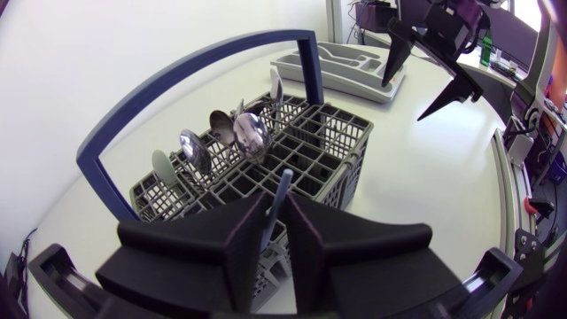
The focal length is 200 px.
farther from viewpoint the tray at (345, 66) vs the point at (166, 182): The tray at (345, 66).
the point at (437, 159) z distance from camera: 27 cm.
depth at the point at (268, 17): 79 cm.
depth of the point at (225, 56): 11 cm.
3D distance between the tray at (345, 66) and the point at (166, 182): 51 cm.
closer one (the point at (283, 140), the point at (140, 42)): The point at (283, 140).
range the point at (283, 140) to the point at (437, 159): 30 cm.
